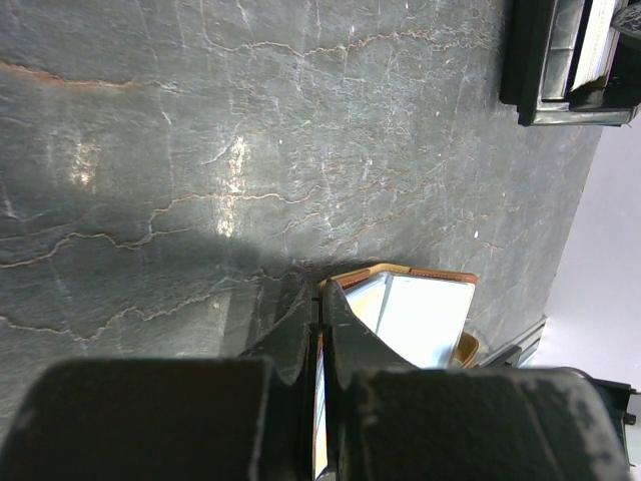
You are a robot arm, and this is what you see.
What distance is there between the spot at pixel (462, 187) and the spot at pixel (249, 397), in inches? 10.5
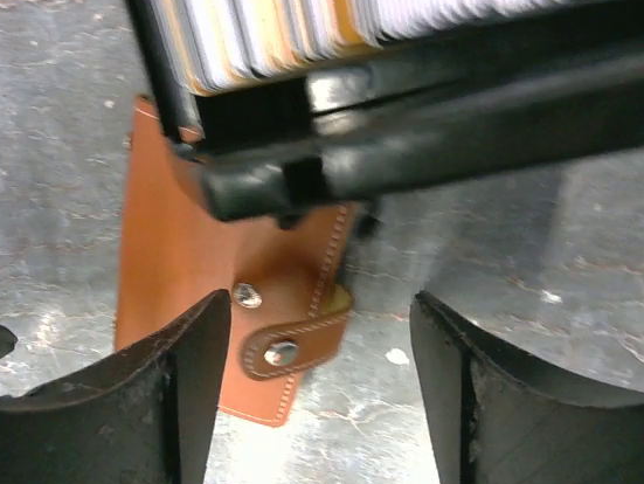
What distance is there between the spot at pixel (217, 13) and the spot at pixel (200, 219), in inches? 2.8
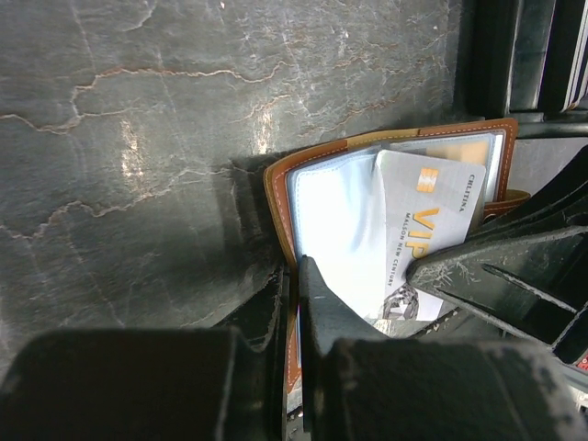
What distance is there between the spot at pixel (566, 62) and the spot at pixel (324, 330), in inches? 8.1
